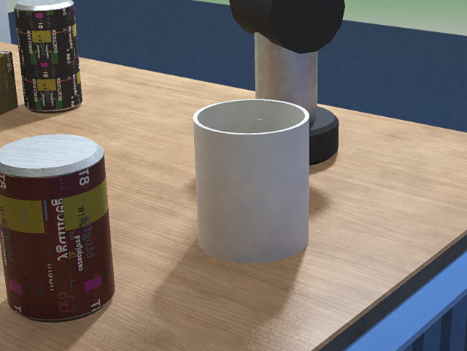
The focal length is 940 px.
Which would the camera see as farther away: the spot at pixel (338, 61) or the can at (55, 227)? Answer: The spot at pixel (338, 61)
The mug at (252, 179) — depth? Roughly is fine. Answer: Roughly 68 cm
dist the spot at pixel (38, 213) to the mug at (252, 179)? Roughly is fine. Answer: Roughly 16 cm
